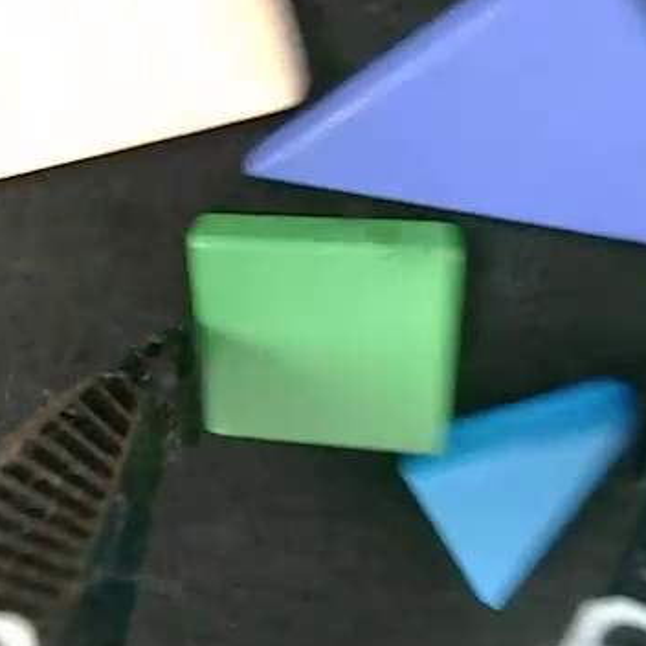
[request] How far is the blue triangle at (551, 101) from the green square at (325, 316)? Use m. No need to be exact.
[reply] approx. 0.04 m
